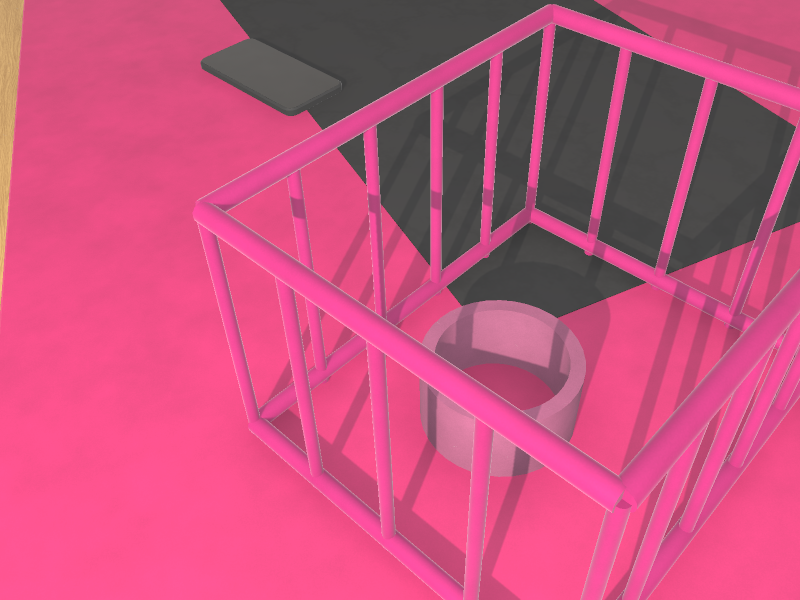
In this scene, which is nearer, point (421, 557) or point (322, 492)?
point (421, 557)

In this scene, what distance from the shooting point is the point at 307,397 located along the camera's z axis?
1.289 ft

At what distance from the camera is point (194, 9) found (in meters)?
0.90

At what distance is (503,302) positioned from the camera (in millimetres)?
482

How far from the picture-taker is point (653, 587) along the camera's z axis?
0.39 meters

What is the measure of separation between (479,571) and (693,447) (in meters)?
0.12

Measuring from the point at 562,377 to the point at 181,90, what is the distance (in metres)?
0.49

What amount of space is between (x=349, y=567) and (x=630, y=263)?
11.27 inches

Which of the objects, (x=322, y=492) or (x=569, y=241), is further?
(x=569, y=241)

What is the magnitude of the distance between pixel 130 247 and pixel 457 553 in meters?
0.34

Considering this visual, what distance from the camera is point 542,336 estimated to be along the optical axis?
0.48 metres

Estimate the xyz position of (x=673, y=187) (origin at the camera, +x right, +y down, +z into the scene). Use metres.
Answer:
(0.217, -0.089, 0.639)

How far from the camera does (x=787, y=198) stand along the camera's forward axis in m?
0.62

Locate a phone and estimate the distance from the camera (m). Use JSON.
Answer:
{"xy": [271, 76], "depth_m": 0.767}

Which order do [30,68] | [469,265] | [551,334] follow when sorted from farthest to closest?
[30,68] > [469,265] > [551,334]

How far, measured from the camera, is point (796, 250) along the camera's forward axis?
1.911ft

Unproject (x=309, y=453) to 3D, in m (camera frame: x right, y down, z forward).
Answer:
(-0.048, 0.081, 0.425)

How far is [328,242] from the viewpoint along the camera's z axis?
0.60 m
